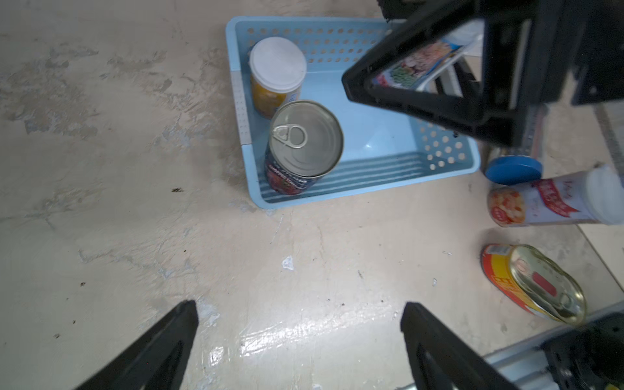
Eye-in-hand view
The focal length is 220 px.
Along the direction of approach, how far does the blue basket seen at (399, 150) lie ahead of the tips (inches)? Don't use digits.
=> eleven inches
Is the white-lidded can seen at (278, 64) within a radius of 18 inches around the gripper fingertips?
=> yep
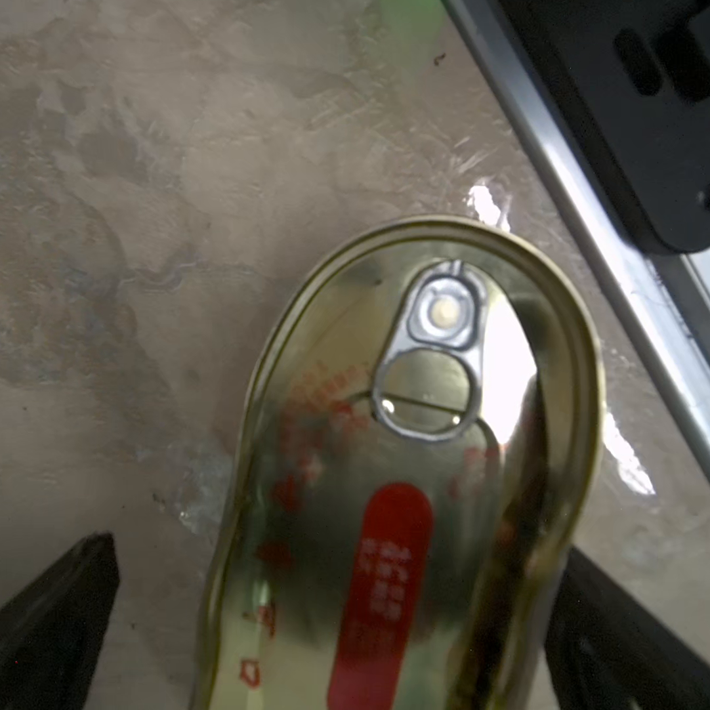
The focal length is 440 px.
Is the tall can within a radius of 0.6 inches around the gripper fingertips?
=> nope
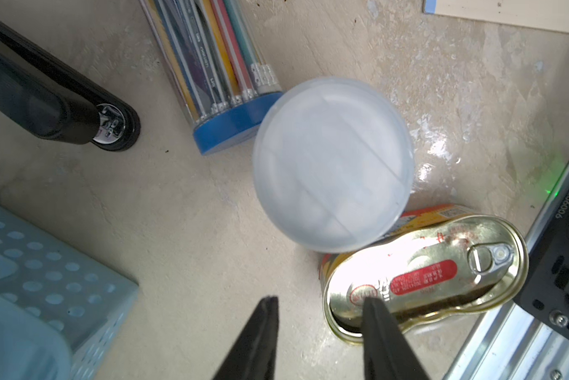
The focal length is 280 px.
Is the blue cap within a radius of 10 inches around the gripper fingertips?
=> yep
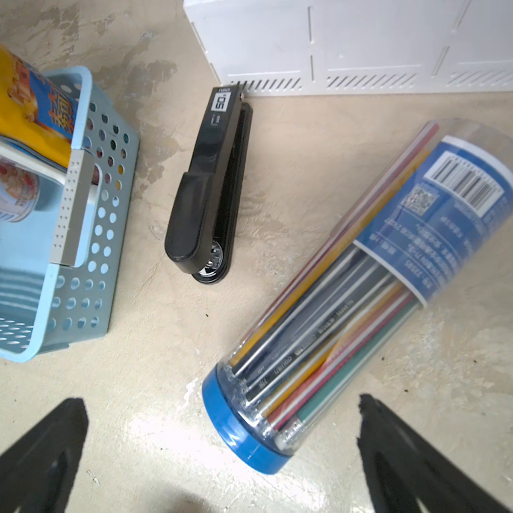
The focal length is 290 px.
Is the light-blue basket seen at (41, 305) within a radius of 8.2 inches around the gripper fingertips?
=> yep
